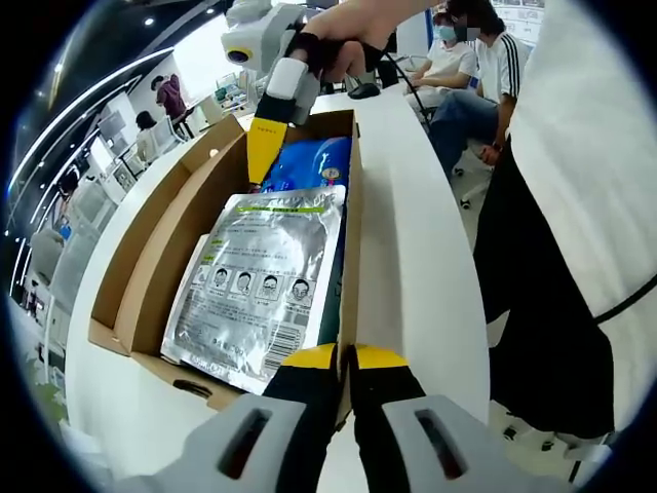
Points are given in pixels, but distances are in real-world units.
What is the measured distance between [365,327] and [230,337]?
0.353 feet

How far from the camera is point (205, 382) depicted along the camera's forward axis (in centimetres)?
9.8

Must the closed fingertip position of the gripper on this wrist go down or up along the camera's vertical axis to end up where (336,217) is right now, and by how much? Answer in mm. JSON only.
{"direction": "up", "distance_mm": 77}

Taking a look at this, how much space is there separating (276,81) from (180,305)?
186 mm

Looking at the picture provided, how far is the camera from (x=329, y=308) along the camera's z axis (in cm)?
13.3

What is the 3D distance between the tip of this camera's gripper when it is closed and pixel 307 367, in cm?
4.1

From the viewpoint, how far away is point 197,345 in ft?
0.39

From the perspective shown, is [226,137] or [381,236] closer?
[381,236]

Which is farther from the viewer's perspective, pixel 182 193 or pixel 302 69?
pixel 182 193

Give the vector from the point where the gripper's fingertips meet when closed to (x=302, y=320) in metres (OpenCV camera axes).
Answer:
(-0.020, -0.009, 0.000)

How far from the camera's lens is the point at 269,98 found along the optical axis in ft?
0.40

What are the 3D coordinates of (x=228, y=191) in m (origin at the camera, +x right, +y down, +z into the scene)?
(-0.131, -0.071, 0.224)

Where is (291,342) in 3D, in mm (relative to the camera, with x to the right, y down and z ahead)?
(-29, 53, 118)

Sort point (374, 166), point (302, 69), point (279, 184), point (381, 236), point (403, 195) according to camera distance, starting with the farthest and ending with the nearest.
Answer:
point (374, 166), point (403, 195), point (381, 236), point (279, 184), point (302, 69)

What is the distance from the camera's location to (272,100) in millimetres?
124

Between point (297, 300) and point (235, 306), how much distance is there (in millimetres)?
46

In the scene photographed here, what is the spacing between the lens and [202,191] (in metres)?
0.18

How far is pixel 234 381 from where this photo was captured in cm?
10.7

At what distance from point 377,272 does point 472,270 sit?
0.10m

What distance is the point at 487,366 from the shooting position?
0.13 metres

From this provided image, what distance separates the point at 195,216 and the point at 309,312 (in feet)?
0.49

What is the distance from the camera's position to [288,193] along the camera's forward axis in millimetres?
187

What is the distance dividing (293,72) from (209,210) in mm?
156

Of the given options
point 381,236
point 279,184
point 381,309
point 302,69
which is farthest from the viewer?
point 381,236

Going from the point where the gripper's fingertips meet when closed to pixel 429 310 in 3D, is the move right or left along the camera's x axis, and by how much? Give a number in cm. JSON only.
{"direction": "right", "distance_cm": 8.0}

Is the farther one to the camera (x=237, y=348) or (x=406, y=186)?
(x=406, y=186)

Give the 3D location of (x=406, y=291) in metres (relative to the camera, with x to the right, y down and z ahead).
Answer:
(0.059, 0.035, 0.187)
